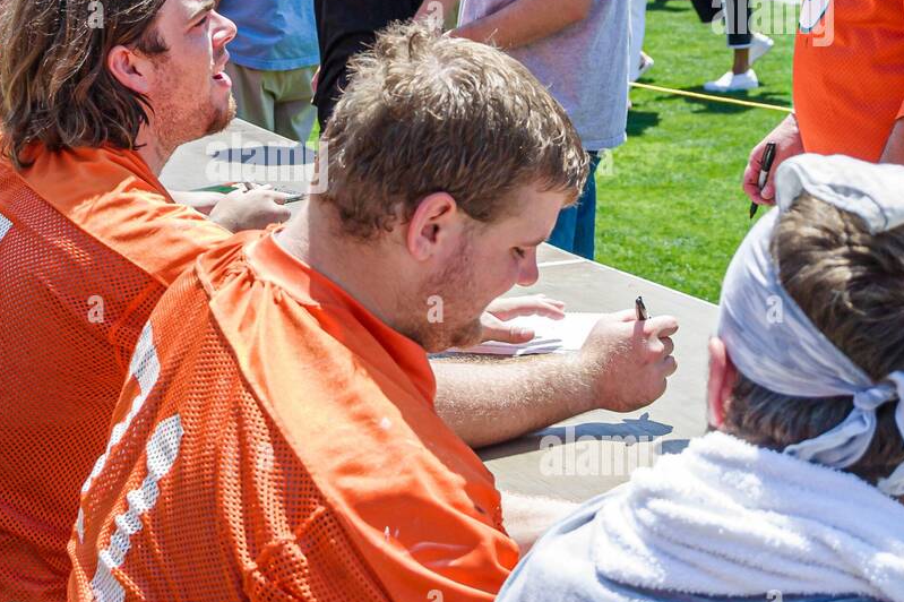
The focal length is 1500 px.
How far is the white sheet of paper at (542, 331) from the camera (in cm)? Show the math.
Endpoints: (459, 350), (588, 337)
Physical size ≈ 22.2 cm
Apparent size = √((588 - 459)² + (350 - 337)²) = 130 px
Depth = focal length · physical size / apparent size = 1500 · 22.2 / 130 = 256.2 cm
